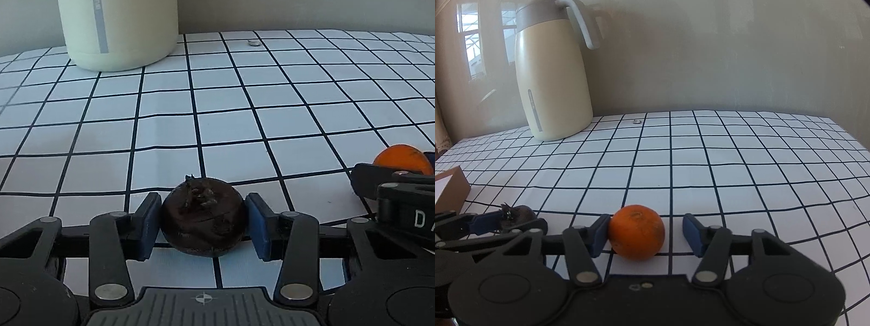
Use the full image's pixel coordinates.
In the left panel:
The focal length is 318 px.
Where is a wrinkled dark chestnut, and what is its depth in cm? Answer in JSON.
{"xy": [202, 222], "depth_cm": 12.5}
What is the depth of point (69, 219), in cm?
16.6
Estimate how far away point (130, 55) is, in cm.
30.9
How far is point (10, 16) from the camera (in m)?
0.376
